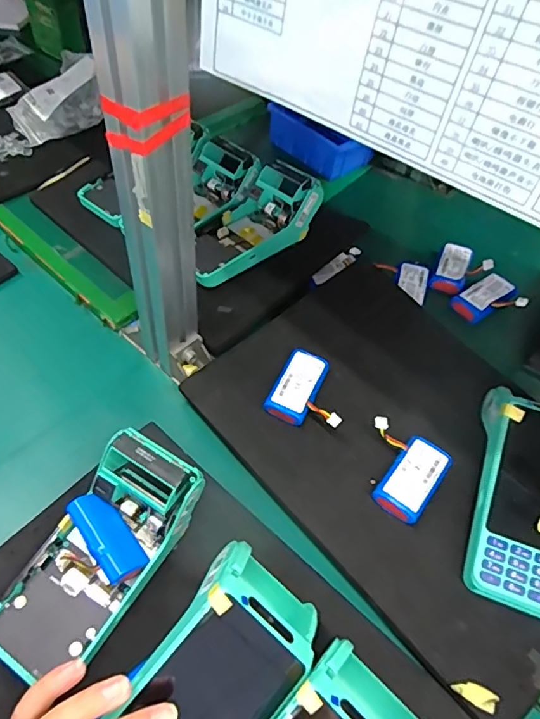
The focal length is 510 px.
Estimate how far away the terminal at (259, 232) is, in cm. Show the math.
Edge pixels: (309, 174), (205, 288)
Actual size ≈ 17.1 cm
Size in pixels = √((309 − 205)² + (288 − 174)²) = 154 px
Distance = focal length × actual size ÷ size in pixels = 510 × 17.1 ÷ 154 = 56.6 cm
